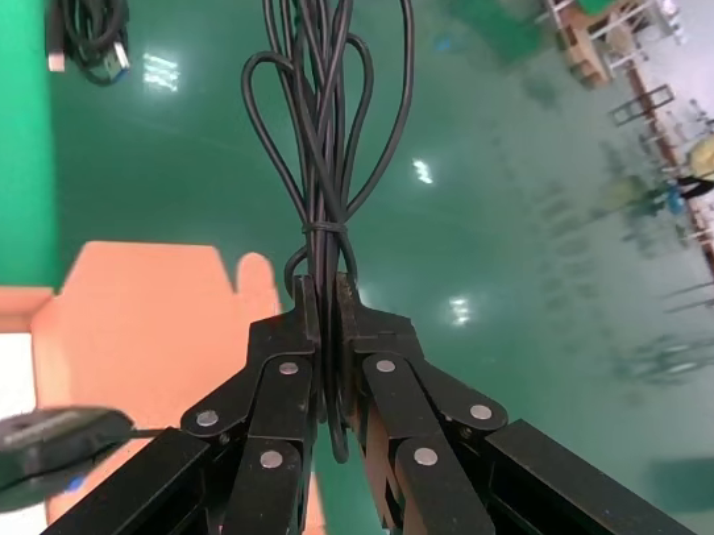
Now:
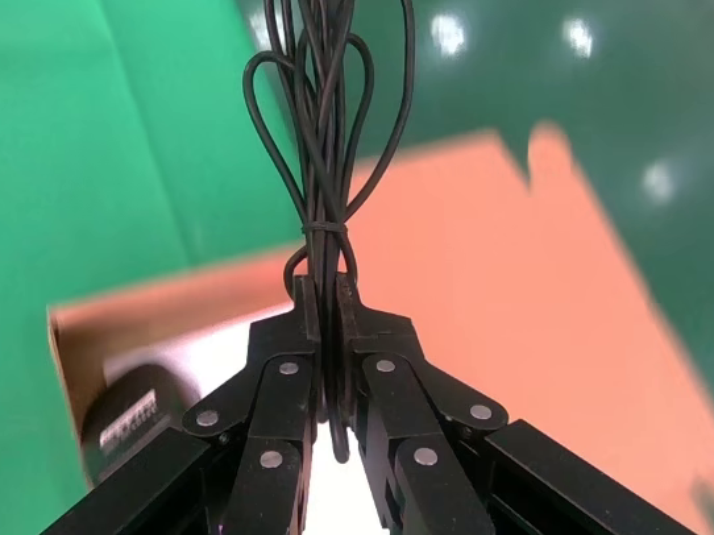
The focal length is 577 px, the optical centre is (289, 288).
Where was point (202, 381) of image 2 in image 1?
out of view
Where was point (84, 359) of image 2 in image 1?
out of view
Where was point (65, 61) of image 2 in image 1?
out of view
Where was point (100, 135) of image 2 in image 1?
out of view
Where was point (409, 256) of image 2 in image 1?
[115, 311]
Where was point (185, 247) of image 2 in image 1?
out of view
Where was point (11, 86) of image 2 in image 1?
out of view
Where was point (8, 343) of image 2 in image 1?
out of view
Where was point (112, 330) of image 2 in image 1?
out of view
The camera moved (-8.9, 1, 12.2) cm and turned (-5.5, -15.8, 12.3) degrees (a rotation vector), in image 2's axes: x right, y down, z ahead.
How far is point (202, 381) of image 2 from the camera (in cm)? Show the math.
In image 1: out of view, so can't triangulate
Estimated depth ≈ 36.8 cm
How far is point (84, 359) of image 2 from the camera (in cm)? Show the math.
In image 1: out of view, so can't triangulate
Estimated depth ≈ 33.9 cm
